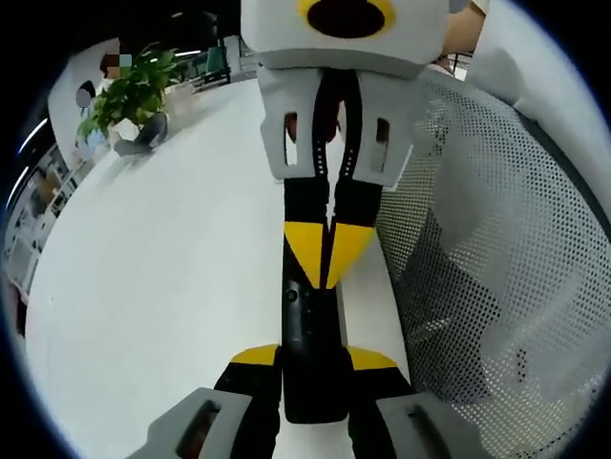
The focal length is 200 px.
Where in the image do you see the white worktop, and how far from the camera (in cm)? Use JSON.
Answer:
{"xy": [153, 287], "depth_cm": 15.4}

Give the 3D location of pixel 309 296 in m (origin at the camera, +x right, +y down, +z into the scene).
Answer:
(-0.005, 0.037, 0.145)

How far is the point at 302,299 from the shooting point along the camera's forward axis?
14.4 centimetres

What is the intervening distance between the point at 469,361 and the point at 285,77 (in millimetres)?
217

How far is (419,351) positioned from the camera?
0.14 m

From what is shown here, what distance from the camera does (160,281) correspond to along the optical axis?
159 mm

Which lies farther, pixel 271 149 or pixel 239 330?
pixel 239 330

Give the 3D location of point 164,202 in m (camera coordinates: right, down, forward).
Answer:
(-0.216, -0.062, 0.224)

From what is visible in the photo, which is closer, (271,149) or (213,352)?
(271,149)

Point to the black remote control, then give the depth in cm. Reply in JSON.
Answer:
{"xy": [310, 330], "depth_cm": 13.0}

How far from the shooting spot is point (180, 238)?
0.618ft

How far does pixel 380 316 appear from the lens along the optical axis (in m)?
0.15

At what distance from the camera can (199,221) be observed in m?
0.20

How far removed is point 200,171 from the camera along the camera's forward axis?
0.847 feet

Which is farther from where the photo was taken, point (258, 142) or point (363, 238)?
point (258, 142)

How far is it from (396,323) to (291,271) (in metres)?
0.09

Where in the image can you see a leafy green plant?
(129, 91)

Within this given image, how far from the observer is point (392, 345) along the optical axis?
0.438 ft

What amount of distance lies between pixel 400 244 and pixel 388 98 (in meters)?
0.15

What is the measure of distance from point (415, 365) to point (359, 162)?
0.16 meters
